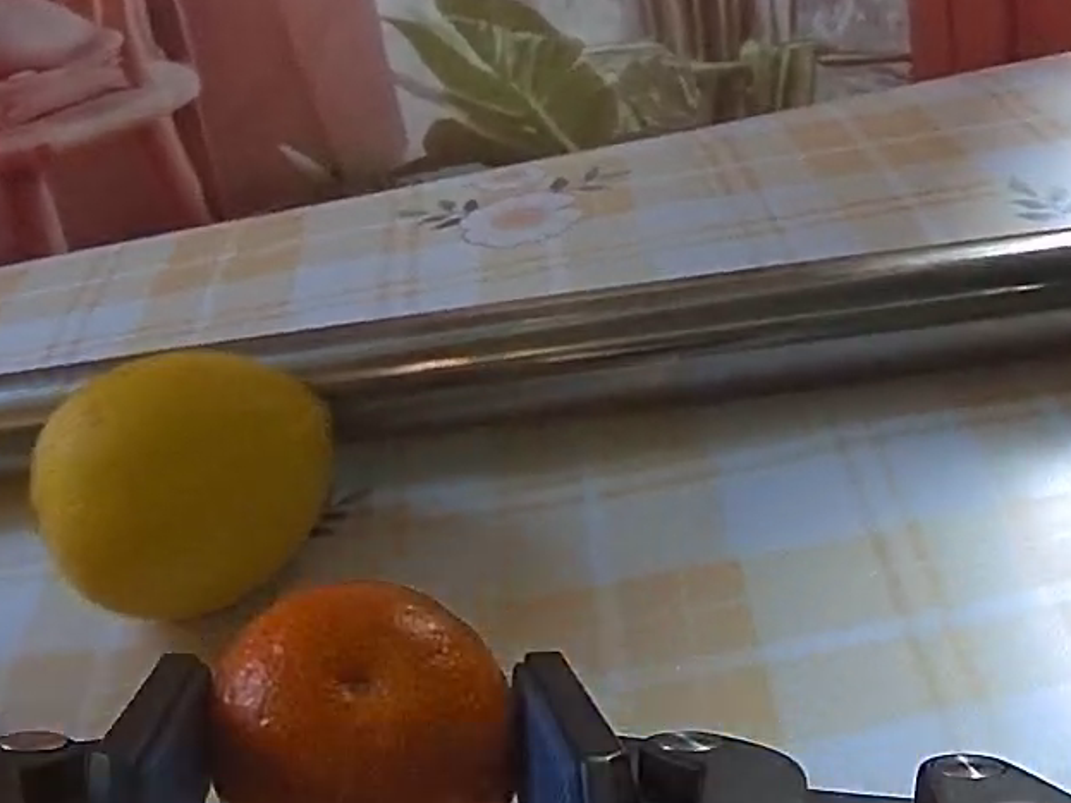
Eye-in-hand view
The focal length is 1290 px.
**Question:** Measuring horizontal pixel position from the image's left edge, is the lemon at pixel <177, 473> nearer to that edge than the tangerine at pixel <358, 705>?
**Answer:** yes

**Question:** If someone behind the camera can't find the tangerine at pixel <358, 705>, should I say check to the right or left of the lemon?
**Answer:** right

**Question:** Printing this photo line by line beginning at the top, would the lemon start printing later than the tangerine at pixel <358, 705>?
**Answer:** no

